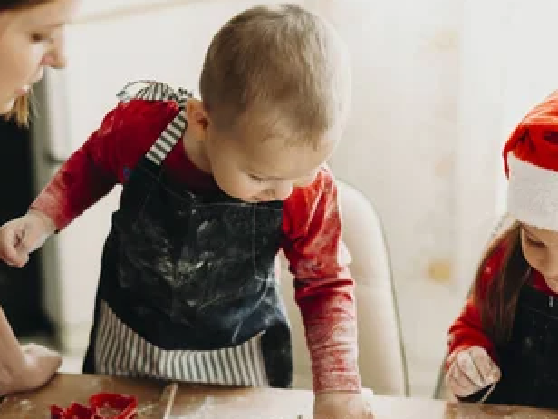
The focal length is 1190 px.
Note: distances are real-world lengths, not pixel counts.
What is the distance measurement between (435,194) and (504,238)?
67 centimetres

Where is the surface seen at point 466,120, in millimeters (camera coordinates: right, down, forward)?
(345, -163, 2214)

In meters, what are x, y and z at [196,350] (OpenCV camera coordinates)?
(-0.11, 0.19, 1.63)

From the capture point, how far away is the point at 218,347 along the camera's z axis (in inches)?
64.6

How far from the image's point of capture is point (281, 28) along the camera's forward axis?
1.36 m

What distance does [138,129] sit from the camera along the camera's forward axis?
161 cm

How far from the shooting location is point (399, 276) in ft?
8.03

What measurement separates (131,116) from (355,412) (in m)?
0.51

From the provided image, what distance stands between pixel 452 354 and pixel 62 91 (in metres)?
1.31

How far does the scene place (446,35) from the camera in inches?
86.7

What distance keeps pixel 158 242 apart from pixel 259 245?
14cm

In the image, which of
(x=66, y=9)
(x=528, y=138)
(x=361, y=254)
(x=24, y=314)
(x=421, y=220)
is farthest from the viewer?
(x=24, y=314)

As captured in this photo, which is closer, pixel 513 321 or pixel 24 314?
pixel 513 321

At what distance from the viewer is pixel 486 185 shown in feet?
7.39

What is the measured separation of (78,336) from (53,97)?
2.10ft

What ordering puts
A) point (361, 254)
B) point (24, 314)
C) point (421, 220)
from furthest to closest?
point (24, 314) > point (421, 220) > point (361, 254)

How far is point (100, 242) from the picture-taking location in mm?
2799

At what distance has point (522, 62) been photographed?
2090 millimetres

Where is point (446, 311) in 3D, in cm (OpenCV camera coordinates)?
(34, 21, 244)

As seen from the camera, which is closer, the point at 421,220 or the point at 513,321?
the point at 513,321

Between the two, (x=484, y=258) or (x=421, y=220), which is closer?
(x=484, y=258)

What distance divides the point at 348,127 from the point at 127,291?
0.83 metres

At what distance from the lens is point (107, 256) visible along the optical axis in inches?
66.2
